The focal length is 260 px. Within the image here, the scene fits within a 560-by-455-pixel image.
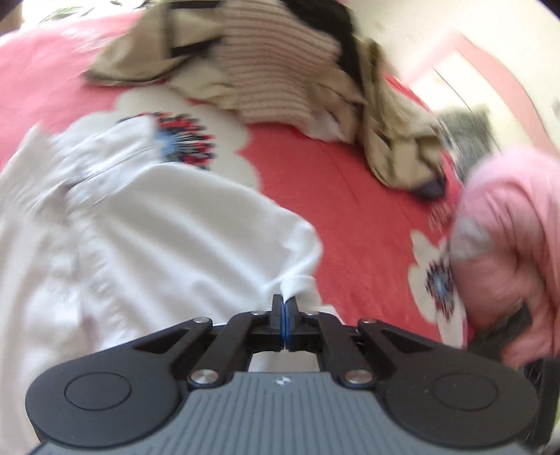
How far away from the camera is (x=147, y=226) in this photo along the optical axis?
20.0cm

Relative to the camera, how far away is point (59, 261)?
0.522 ft

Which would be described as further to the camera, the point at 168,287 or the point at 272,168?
the point at 272,168

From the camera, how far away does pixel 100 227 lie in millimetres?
188

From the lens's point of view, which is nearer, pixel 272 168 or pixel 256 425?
pixel 256 425

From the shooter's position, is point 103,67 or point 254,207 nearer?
point 254,207

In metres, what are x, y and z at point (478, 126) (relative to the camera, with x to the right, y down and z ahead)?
(0.907, -0.513, 0.862)

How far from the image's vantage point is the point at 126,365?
5.8 cm

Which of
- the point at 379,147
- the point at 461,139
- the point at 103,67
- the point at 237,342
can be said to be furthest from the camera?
the point at 461,139

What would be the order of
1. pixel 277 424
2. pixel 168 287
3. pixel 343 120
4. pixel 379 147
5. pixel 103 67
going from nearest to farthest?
pixel 277 424
pixel 168 287
pixel 103 67
pixel 343 120
pixel 379 147

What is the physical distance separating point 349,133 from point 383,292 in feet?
0.933

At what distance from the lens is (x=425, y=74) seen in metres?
1.017

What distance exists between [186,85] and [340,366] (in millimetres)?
385

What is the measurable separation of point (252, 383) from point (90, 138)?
0.304 m

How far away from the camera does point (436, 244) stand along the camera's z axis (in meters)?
0.483

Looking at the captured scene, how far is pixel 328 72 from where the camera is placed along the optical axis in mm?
341

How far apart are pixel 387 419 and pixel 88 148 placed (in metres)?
0.305

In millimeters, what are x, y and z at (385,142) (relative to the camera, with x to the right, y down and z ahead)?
(226, -207, 507)

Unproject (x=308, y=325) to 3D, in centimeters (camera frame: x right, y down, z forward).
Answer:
(1.1, 3.5, 10.1)

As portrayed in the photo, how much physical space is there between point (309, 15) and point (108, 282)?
1.360 ft

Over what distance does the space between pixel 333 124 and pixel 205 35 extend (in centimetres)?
26.0

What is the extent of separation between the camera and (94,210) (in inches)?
7.48

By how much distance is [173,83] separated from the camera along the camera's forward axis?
0.307 meters
